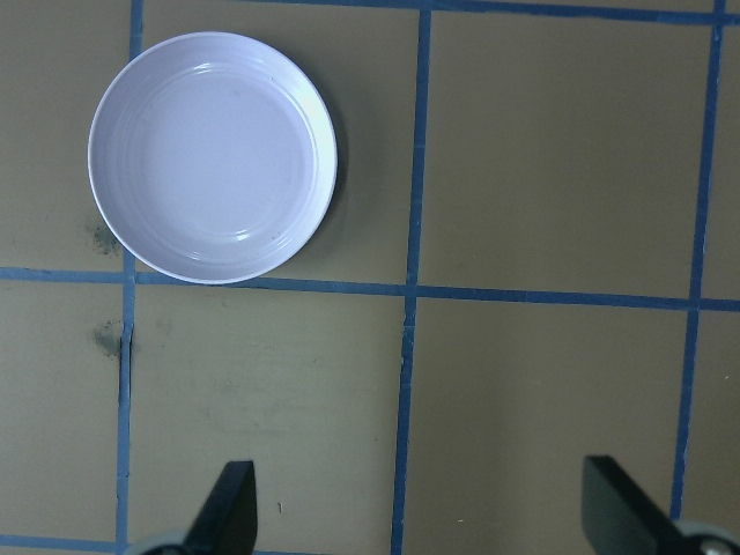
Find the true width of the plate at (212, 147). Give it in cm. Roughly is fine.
about 20 cm
